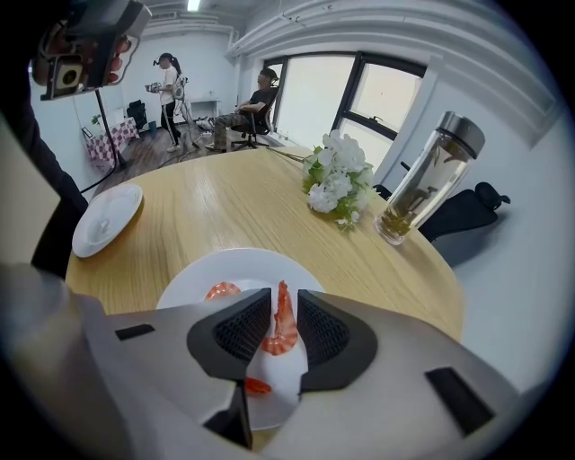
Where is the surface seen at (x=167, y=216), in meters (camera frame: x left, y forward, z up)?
(0.159, 0.152, 0.011)

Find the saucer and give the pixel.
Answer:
(107, 218)

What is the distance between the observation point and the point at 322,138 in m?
0.172

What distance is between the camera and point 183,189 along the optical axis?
0.192 meters

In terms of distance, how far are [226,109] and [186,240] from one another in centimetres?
466.1

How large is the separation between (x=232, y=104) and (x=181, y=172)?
14.808 feet

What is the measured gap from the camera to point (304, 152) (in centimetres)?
38.0

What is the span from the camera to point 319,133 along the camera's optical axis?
6.498 feet

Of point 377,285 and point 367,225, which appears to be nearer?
point 377,285

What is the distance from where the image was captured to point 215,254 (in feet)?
0.390

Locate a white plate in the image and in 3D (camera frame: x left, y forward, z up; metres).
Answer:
(194, 278), at (0.080, 0.104, -0.048)

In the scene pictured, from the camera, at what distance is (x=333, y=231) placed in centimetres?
18.3

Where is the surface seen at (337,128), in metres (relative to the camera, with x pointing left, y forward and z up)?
(-0.780, 1.670, 1.415)

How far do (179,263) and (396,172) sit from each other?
1642mm

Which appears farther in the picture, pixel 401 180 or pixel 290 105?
pixel 290 105

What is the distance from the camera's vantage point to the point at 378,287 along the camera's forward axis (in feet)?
0.445

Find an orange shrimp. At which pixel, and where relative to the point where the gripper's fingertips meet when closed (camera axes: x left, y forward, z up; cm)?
(284, 325), offset (-0.7, -1.3, -2.7)

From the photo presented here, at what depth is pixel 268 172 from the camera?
0.861ft

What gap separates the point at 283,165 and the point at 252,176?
0.287ft
